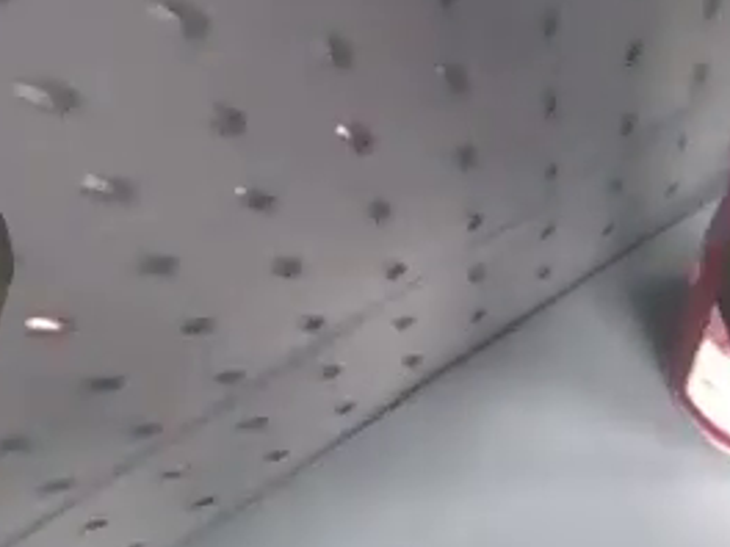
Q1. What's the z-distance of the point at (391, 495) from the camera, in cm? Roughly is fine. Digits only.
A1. 28

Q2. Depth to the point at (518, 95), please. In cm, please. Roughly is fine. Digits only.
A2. 22

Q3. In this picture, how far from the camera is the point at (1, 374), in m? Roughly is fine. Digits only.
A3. 0.18

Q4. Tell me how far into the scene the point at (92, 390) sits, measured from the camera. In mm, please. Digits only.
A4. 205

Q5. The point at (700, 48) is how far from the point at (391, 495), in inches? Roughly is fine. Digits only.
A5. 6

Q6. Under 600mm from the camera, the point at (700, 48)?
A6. Yes.

